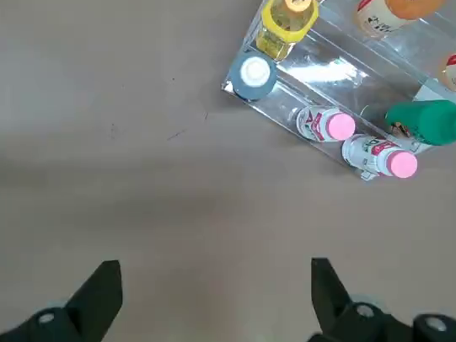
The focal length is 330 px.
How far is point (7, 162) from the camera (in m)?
0.672
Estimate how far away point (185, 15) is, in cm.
63.7
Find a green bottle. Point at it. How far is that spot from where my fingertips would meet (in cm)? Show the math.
Where the fingertips would meet: at (219, 261), depth ~ 15.6 cm
Green bottle: at (437, 122), depth ~ 43.5 cm
Ahead = object depth - fingertip depth = 43.5 - 15.6 = 27.9 cm
Right of the fingertips ~ 27.7 cm
Down from the fingertips ~ -8.8 cm
Distance = sqrt(ahead**2 + right**2 + down**2) = sqrt(27.9**2 + 27.7**2 + (-8.8)**2) = 40.3 cm
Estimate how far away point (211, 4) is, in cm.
63.4
